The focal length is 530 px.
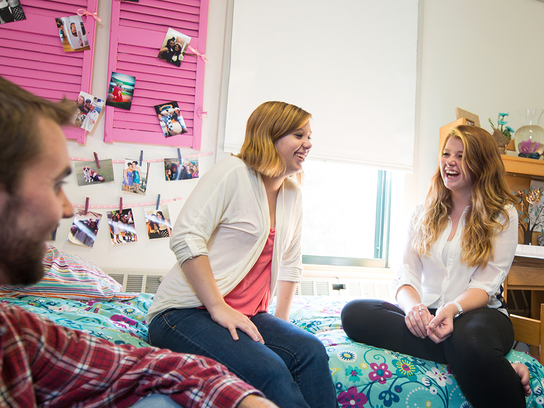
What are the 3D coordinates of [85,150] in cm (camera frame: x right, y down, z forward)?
(-82, -24, 255)

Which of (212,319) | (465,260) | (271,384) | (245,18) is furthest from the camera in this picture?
(245,18)

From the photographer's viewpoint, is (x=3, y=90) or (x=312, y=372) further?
(x=312, y=372)

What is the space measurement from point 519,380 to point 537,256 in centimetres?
95

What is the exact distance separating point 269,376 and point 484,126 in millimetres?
2325

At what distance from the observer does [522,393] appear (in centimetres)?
122

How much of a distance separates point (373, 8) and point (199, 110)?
3.60 feet

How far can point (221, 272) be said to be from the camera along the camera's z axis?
4.58ft

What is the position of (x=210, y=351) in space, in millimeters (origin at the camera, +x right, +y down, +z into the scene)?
(-128, 323, 1185)

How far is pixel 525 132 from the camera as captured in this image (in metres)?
2.62

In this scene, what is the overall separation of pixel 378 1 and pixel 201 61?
3.35 feet

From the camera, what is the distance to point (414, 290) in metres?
1.70

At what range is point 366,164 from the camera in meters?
2.71

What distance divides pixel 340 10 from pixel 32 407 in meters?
2.50

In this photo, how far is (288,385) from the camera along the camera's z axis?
1.09m

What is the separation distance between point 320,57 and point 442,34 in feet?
2.59

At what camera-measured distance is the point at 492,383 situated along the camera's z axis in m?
1.19

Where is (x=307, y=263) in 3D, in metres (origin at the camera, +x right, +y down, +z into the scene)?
(0.20, 0.32, 2.83)

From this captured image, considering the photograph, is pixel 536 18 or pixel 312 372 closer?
pixel 312 372

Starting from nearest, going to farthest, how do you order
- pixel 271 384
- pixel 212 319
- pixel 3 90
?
pixel 3 90 → pixel 271 384 → pixel 212 319

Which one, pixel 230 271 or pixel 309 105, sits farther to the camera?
pixel 309 105

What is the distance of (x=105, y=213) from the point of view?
8.35 ft

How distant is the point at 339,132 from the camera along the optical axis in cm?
268
